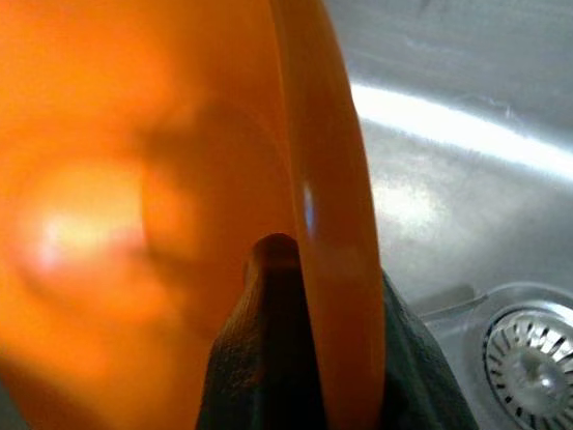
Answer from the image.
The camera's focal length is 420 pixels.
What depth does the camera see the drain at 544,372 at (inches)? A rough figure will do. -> 10 in
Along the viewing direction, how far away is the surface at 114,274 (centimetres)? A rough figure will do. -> 16 cm
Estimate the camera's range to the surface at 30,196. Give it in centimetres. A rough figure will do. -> 16 cm
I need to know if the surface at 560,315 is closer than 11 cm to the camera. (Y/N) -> N
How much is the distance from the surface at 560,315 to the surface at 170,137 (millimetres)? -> 252 mm
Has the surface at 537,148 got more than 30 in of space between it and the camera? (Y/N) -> N
